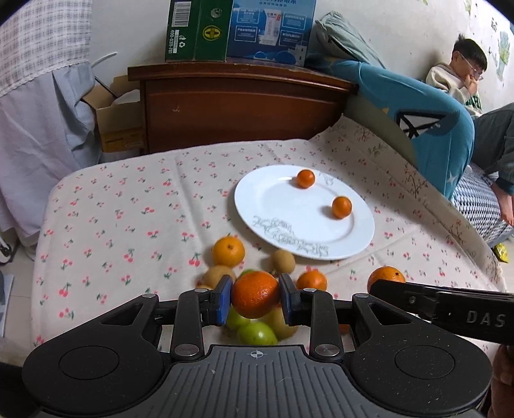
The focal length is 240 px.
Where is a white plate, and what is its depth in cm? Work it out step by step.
Pixel: (289, 216)
Edges: (237, 185), (372, 237)
Apparent span = √((372 - 237)² + (237 - 185)²) = 145 px
Actual span ≈ 20.2 cm
Distance from the camera = focal length × actual span / apparent span = 240 × 20.2 / 145 = 33.4 cm
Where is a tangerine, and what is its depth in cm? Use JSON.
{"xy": [256, 292], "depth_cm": 13.0}
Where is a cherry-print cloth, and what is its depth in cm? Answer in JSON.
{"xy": [129, 228], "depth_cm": 26.9}
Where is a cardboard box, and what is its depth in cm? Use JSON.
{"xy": [199, 25], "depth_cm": 30.7}
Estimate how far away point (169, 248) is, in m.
0.256
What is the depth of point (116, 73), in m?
0.609
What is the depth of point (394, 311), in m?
0.075
